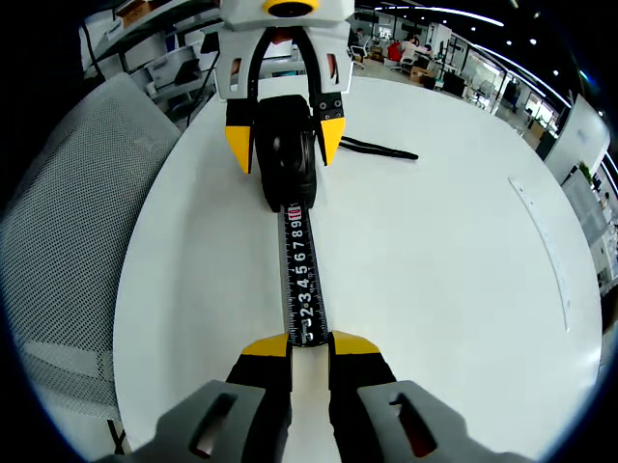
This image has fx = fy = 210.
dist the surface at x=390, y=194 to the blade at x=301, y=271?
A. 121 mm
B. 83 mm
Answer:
A
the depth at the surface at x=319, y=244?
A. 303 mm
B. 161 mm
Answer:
B
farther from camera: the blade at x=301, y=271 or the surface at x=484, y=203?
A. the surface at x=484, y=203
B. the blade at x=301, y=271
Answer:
A
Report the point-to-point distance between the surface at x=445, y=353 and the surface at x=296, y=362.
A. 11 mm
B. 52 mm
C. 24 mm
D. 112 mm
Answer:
D
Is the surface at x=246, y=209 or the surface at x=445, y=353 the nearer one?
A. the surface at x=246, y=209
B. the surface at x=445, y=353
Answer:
B
